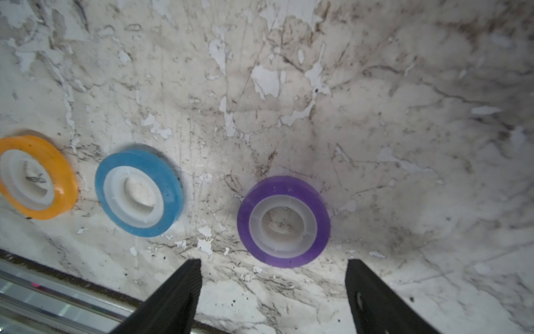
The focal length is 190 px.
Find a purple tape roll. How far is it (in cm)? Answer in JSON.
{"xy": [279, 191], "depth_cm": 10.0}
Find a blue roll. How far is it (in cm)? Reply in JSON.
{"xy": [143, 220], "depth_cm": 12.3}
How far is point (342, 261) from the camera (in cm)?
11.9
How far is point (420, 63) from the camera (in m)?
0.084
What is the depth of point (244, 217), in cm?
10.8
